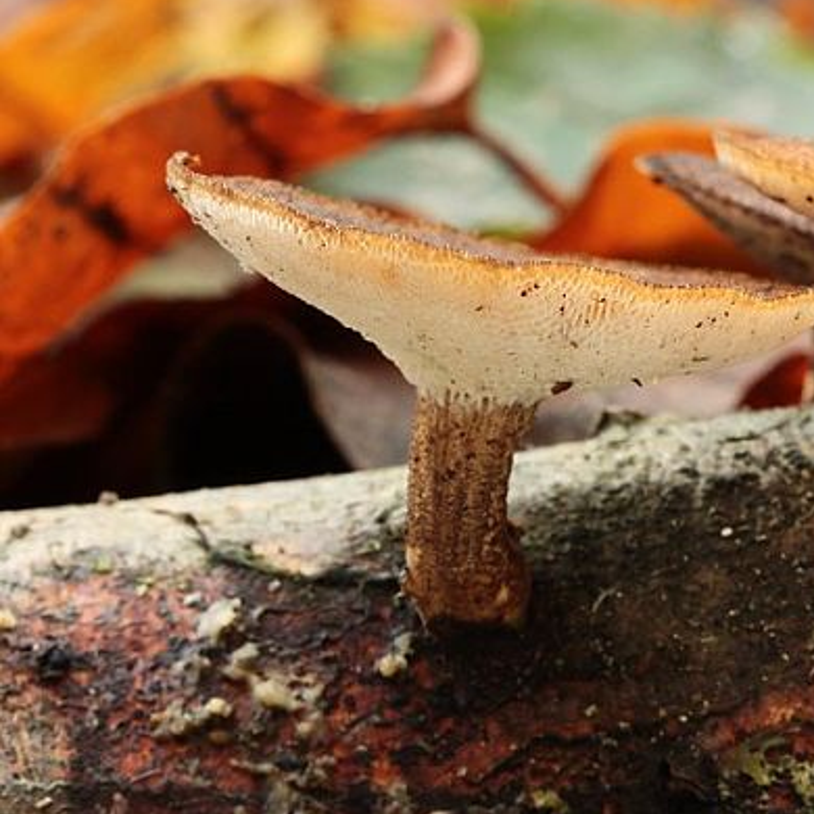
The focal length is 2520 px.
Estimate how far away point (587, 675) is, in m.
0.149
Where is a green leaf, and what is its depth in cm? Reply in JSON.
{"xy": [585, 94], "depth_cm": 27.0}
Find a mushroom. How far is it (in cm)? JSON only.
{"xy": [481, 349], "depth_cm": 13.9}
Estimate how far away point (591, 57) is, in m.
0.277
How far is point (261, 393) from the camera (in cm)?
18.9
